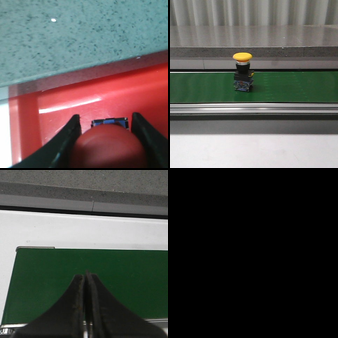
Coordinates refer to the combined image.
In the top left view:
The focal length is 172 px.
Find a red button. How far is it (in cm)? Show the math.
Position in the image: (108, 145)
Edges: (74, 146), (141, 146)
Size in pixels = 141 − 74 = 67 px
True size ≈ 3.3 cm
Distance = focal length × true size ÷ size in pixels = 172 × 3.3 ÷ 67 = 8.5 cm
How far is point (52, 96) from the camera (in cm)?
24.0
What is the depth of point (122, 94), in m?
0.231
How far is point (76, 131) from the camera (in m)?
0.095
